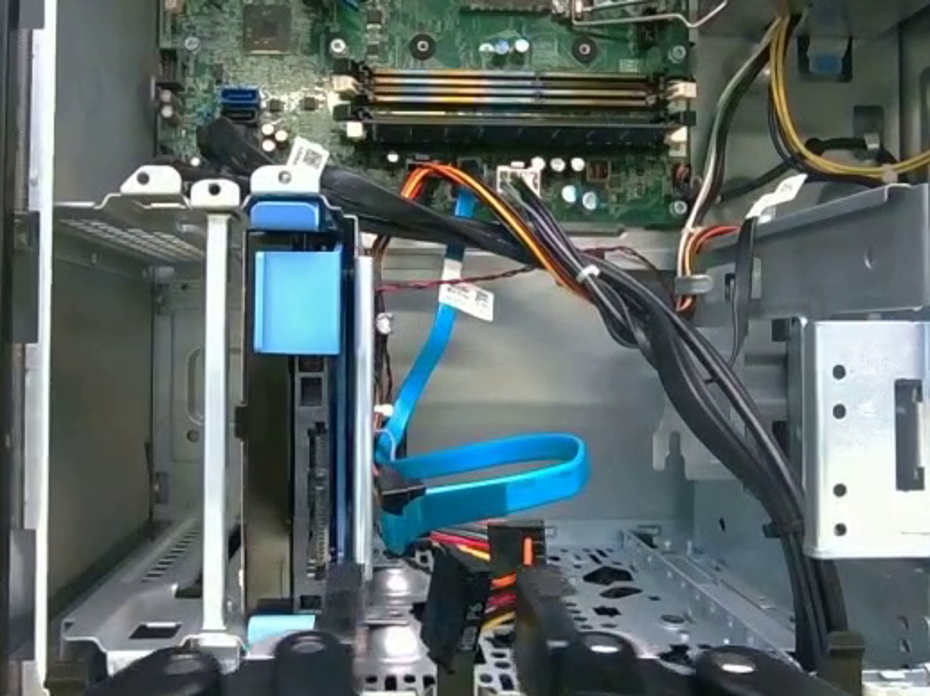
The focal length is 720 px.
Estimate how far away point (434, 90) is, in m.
0.32
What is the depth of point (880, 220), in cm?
20.4
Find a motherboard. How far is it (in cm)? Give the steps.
Location: (391, 24)
Opposite edges: (160, 55), (689, 55)
Apparent size = 689 − 160 = 529 px
True size ≈ 24.0 cm
Distance from the camera = focal length × true size / apparent size = 720 × 24.0 / 529 = 32.7 cm
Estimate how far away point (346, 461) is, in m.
0.19
